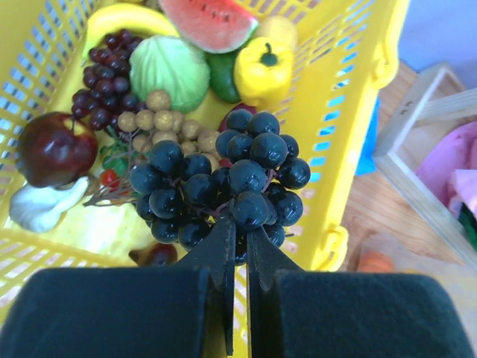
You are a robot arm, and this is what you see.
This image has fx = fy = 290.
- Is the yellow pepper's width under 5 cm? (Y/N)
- N
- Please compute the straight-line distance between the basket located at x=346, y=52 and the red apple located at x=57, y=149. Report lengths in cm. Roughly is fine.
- 32 cm
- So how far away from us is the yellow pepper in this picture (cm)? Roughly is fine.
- 33 cm
